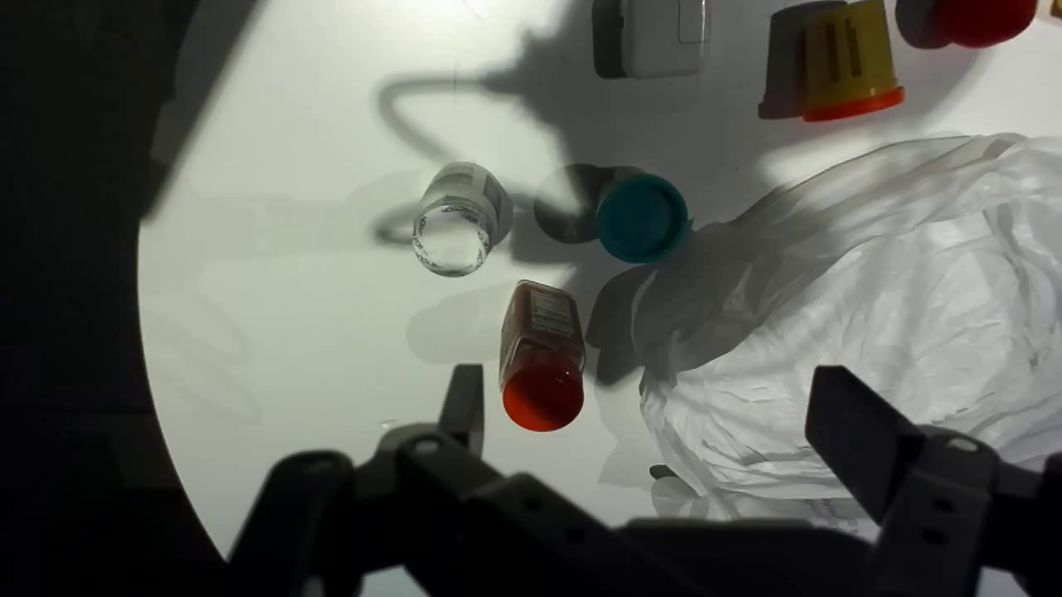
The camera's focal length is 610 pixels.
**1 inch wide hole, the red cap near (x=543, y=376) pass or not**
No.

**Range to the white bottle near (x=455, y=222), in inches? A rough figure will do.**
About 12 inches.

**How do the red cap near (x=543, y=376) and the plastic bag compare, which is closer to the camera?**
The red cap.

